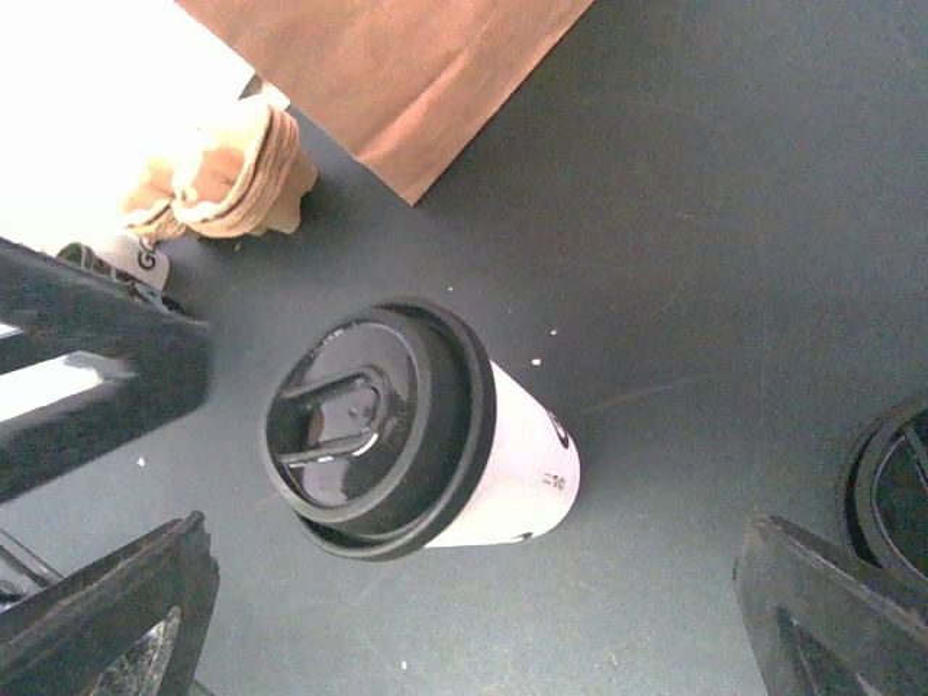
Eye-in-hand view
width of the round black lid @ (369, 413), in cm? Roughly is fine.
In reality, the round black lid @ (369, 413) is 7 centimetres wide.

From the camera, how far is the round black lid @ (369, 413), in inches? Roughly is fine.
The round black lid @ (369, 413) lies at roughly 7 inches from the camera.

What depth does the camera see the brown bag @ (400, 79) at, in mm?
Seen from the camera, the brown bag @ (400, 79) lies at a depth of 322 millimetres.

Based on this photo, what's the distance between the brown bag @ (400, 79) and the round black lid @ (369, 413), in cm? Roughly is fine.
The real-world distance between the brown bag @ (400, 79) and the round black lid @ (369, 413) is approximately 23 centimetres.

